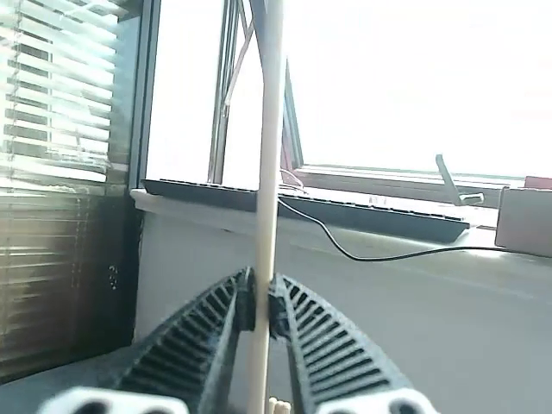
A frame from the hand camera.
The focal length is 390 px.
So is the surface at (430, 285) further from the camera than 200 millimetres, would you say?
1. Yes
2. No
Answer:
1.
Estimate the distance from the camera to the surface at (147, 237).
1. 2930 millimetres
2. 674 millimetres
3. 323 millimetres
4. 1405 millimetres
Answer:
2.
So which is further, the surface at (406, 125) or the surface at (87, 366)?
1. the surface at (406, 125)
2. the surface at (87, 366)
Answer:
1.
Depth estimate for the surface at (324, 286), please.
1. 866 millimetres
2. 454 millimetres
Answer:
2.
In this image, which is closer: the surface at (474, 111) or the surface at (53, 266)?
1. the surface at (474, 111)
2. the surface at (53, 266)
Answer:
2.
